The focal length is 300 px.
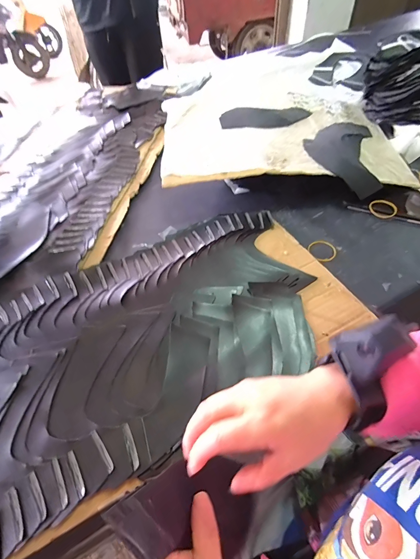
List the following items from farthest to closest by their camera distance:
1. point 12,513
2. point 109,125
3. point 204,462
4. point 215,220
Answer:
point 109,125 → point 215,220 → point 12,513 → point 204,462

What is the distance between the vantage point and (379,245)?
1.612ft

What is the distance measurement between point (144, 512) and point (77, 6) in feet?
5.796

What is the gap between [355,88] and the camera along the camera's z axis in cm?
88.3

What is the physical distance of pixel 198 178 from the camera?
0.515m

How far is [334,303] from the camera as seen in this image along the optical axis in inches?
16.58

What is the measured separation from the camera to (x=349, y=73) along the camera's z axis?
929mm

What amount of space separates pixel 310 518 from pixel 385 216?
1.521 feet

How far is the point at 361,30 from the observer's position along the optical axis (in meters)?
1.244

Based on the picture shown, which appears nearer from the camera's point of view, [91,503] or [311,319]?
[91,503]

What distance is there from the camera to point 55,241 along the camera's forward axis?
0.517m

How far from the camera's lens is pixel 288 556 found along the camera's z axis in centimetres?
34.9

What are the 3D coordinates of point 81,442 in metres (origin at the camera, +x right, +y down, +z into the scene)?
(-0.139, 0.178, 0.328)

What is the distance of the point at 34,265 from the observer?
495mm

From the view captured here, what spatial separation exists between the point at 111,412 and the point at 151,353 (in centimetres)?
8.0

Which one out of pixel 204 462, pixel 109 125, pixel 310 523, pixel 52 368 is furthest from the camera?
pixel 109 125

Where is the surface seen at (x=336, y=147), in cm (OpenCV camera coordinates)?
(23.5, -24.5, 56.1)

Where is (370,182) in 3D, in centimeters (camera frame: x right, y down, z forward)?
(28.6, -17.4, 53.6)

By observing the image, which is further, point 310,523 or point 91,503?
point 310,523

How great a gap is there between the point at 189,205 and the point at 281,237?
0.625 ft

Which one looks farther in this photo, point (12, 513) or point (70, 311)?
point (70, 311)

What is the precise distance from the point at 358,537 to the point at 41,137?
959mm

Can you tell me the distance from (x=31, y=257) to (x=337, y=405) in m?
0.502
